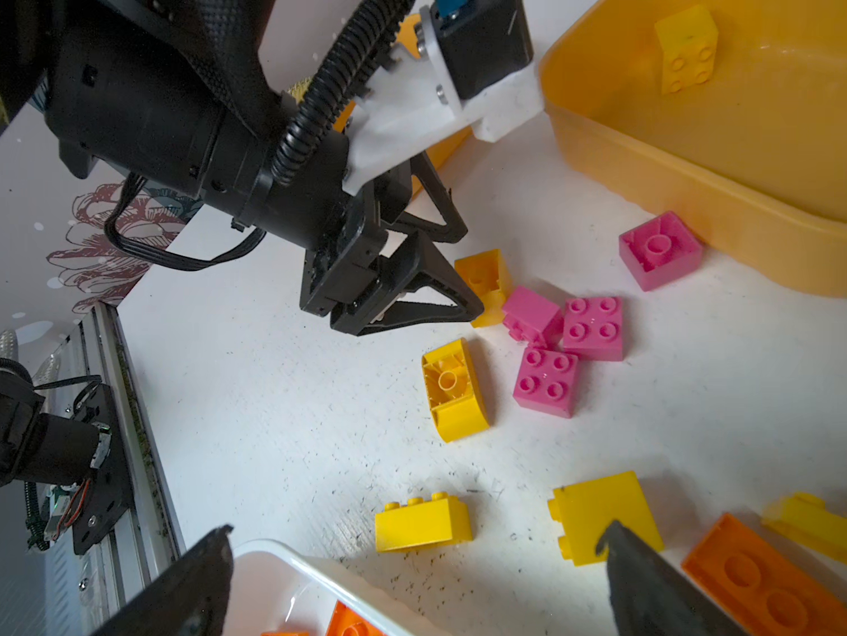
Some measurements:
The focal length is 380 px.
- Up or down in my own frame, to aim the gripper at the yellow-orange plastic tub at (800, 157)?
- Up.
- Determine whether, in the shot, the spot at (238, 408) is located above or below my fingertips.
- Above.
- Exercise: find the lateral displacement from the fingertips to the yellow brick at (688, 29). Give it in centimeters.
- 19.1 cm to the right.
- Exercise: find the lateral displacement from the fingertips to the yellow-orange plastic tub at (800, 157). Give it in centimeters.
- 23.1 cm to the right.
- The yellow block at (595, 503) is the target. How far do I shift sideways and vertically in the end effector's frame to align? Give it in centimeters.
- 8.4 cm to the right, then 6.0 cm down.
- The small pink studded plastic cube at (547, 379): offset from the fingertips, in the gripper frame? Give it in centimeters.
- 7.7 cm to the right, then 3.8 cm down, then 12.5 cm forward.
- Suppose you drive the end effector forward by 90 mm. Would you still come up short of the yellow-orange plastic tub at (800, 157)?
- Yes.
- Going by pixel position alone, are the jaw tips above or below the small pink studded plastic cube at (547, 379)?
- Below.
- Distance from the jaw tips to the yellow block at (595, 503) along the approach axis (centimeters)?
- Around 6.1 cm.
